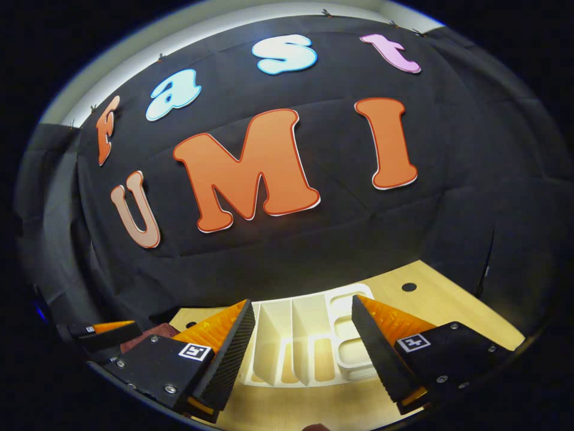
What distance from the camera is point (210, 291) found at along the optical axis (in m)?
0.645

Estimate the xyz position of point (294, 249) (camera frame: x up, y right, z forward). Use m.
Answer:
(-0.110, 0.021, 0.549)

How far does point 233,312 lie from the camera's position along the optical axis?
0.126 metres

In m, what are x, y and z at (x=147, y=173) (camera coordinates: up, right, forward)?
(0.160, -0.459, 0.498)

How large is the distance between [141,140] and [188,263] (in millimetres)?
523

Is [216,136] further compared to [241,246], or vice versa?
[241,246]

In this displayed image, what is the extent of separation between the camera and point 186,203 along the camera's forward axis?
51.9cm

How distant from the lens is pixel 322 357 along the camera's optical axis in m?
0.347

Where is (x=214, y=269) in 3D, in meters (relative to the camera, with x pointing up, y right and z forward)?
(-0.206, -0.247, 0.599)

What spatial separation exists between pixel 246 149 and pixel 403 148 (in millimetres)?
410

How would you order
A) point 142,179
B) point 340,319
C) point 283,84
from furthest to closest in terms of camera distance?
point 142,179 → point 283,84 → point 340,319

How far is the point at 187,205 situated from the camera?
0.520m

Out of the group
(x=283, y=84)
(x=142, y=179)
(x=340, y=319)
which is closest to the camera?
(x=340, y=319)

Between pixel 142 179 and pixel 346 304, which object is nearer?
pixel 346 304

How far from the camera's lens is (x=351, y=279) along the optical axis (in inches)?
24.06

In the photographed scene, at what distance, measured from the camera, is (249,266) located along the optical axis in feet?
1.906

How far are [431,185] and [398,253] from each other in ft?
0.910

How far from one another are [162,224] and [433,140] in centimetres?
89.0

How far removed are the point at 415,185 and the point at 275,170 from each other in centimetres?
38.8

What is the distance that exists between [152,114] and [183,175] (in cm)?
31.2

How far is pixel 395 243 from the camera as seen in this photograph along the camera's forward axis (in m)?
0.542

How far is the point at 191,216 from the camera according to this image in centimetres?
53.2
